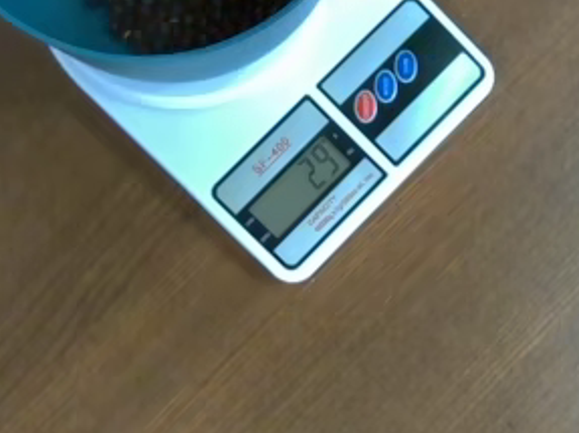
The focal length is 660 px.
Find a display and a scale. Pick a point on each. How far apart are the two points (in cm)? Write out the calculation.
Display: pixel (319, 166), depth ≈ 31.9 cm
Scale: pixel (291, 137), depth ≈ 31.7 cm
Gap in the image plane ≈ 1.9 cm
Depth gap = 31.9 − 31.7 = 0.2 cm
Total distance = √(gap in the image plane² + depth gap²) = √(1.9² + 0.2²) = 1.9 cm
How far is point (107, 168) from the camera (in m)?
0.34
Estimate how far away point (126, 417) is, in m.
0.32
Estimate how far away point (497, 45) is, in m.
0.35
